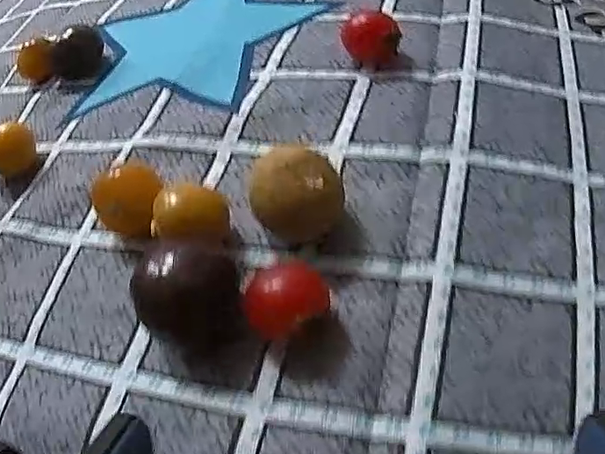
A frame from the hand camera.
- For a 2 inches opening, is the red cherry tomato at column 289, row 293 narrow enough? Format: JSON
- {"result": true}
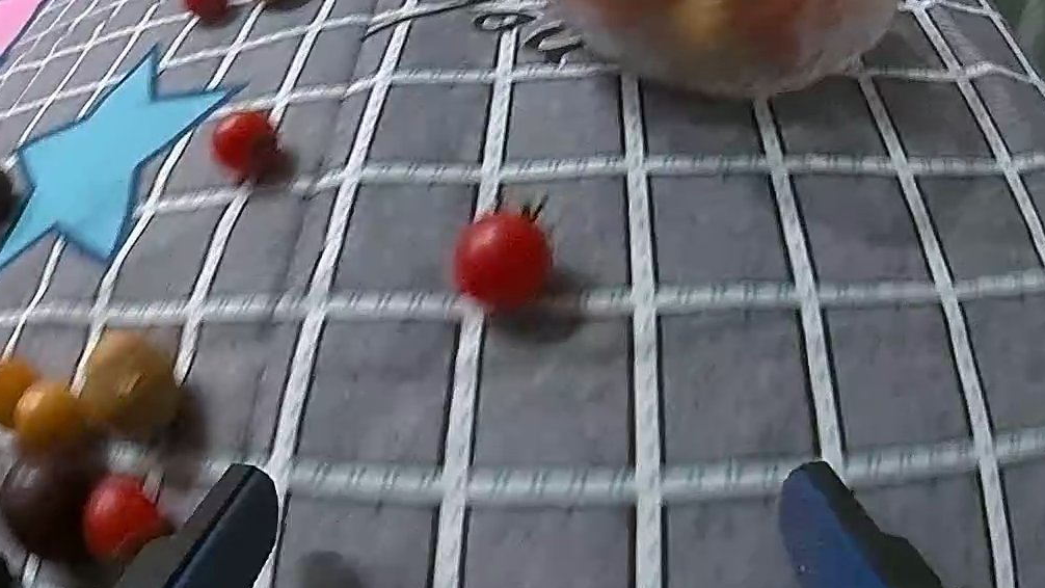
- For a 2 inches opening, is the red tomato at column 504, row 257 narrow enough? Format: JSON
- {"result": true}
